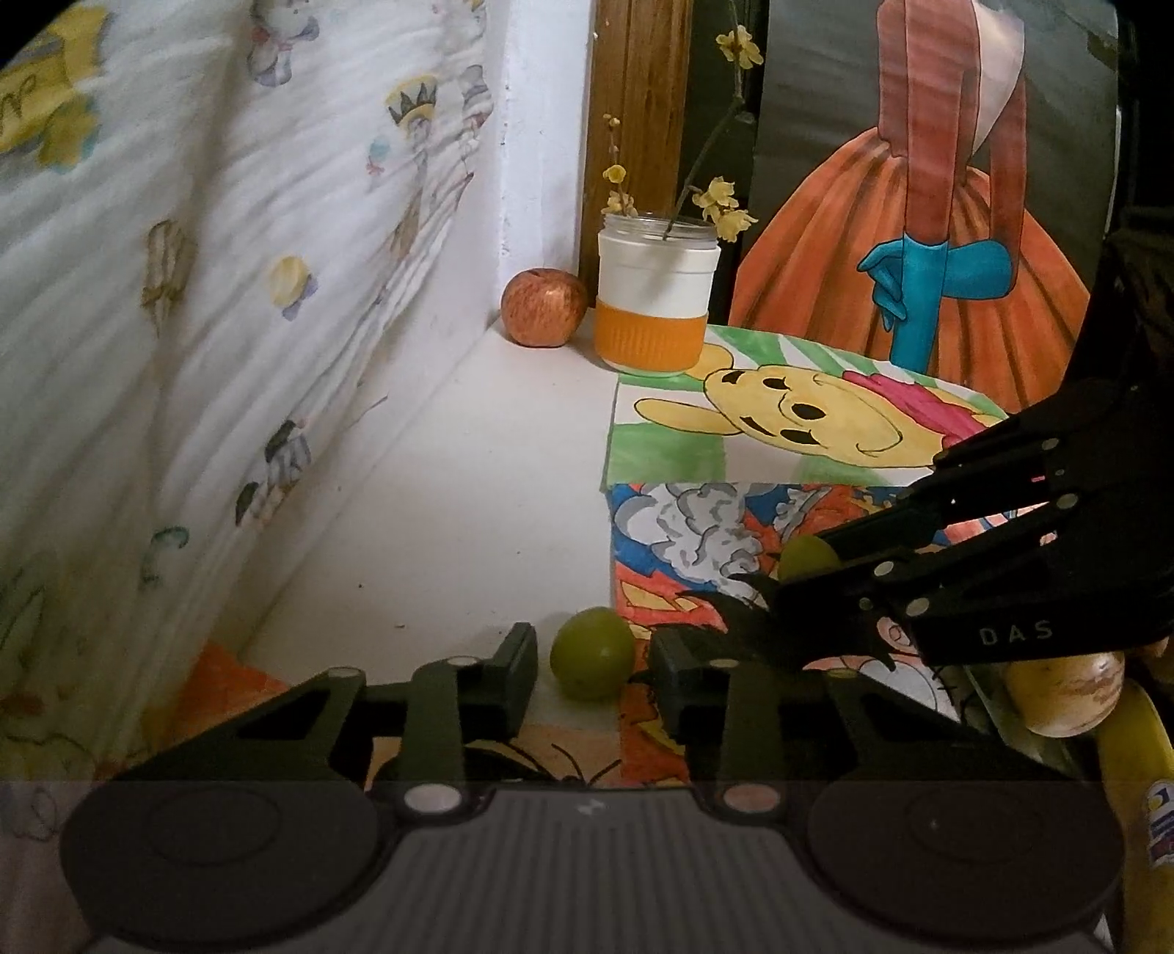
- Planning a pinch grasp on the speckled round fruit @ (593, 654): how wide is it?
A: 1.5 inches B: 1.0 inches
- B
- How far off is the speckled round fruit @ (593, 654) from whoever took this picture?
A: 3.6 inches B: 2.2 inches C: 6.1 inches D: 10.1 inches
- C
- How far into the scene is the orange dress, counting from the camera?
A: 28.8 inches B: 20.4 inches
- B
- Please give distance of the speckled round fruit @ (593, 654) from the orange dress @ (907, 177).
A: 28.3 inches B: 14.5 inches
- A
